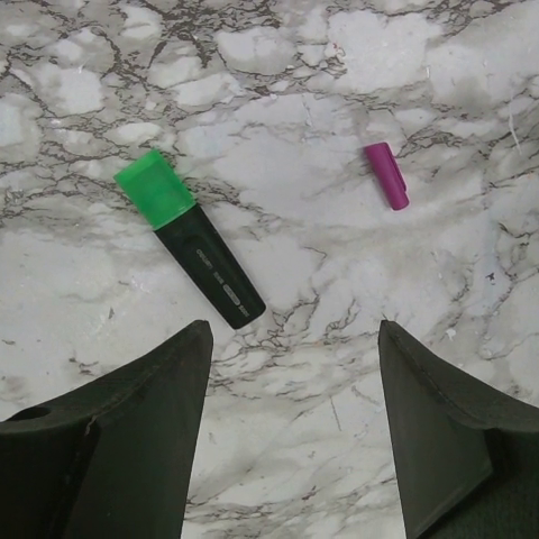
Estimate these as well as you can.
In the picture, if the purple cap @ 386,175 slid a little to the right, would the sideways gap between the purple cap @ 386,175 and the green marker @ 209,270 widen?
Answer: yes
Reading across the image the way English is read, which one comes earlier, the green marker @ 209,270 or the purple cap @ 386,175?
Answer: the green marker
